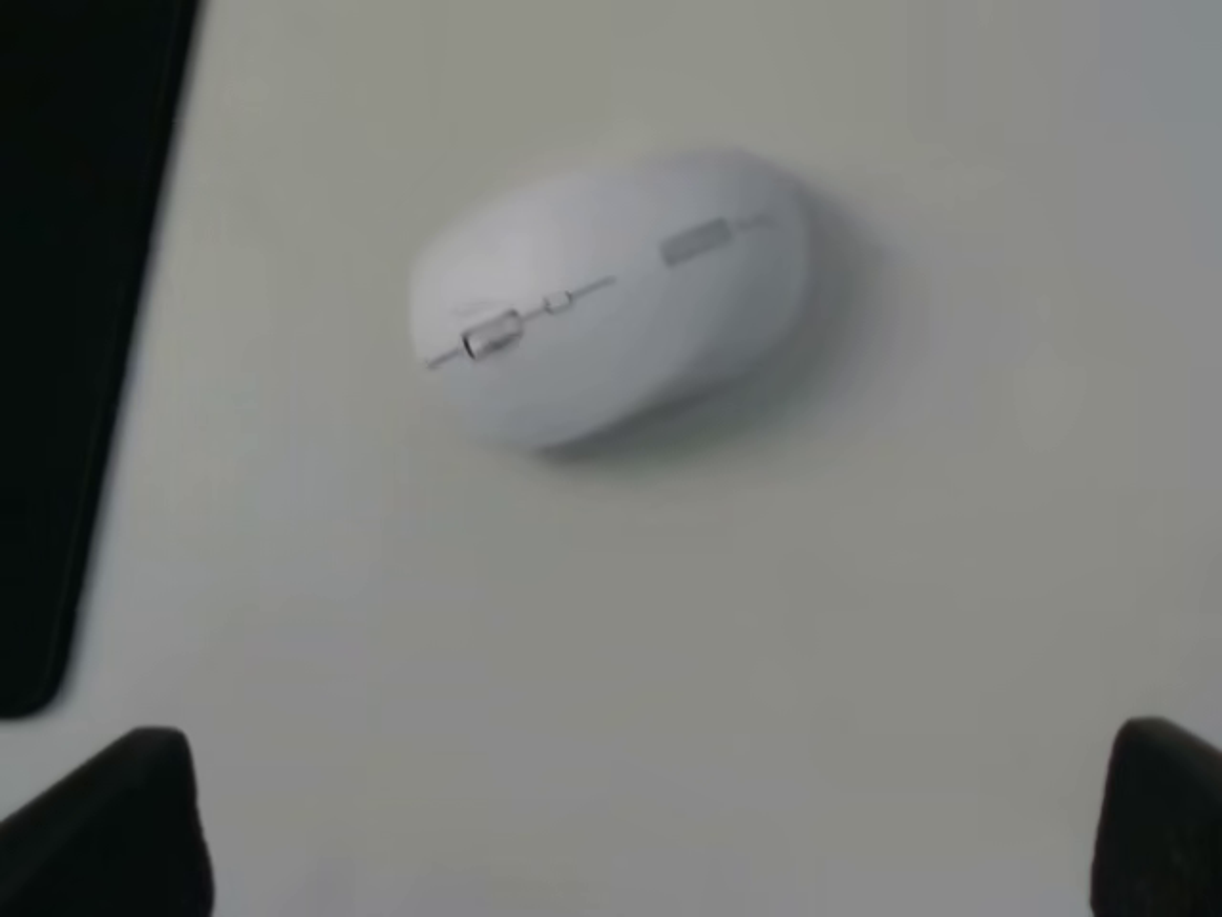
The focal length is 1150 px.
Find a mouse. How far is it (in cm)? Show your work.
Position in the image: (610, 297)
Edge pixels: (423, 363), (805, 212)
Apparent size = √((805 - 423)² + (363 - 212)²) = 411 px
True size ≈ 10.5 cm
Distance from the camera = focal length × true size / apparent size = 1150 × 10.5 / 411 = 29.4 cm
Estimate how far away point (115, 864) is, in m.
0.100
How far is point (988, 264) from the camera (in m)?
0.305
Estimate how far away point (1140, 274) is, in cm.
30.5
